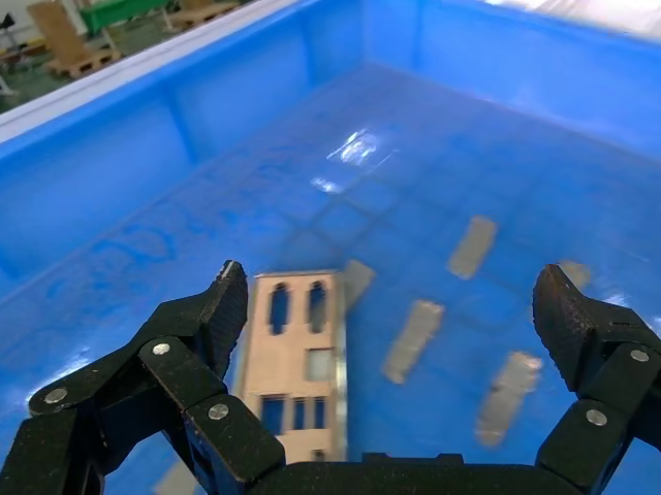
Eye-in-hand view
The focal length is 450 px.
For my depth test, please say which of the tray floor located at x=239, y=206 and pixel x=478, y=273 is the farther object.
The tray floor located at x=239, y=206
what depth is pixel x=31, y=378 at
22.6 centimeters
Determine whether pixel x=138, y=286 is located at a distance greater than 50 centimeters from the camera.
No
